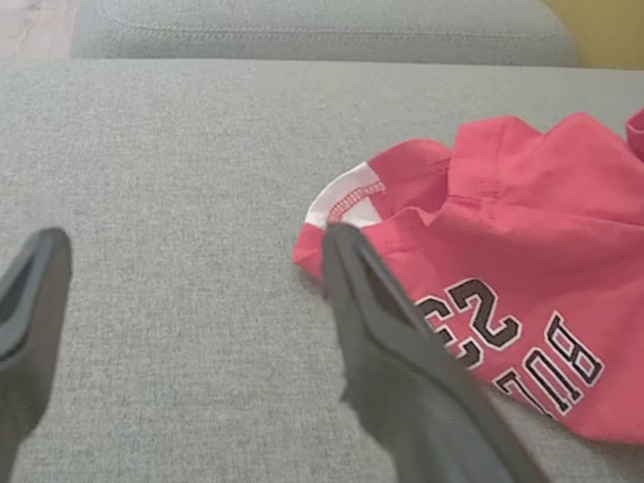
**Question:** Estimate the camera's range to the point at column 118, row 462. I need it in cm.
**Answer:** ~21.6 centimeters.

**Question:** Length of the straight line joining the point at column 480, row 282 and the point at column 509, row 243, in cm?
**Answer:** ~2.2 centimeters.

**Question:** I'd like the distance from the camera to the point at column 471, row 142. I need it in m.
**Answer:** ~0.287 meters.

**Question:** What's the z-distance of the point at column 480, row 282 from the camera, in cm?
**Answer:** ~27.1 centimeters.

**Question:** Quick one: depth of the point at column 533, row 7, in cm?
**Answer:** ~78.7 centimeters.

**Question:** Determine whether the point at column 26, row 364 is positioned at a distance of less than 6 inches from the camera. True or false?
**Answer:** True.

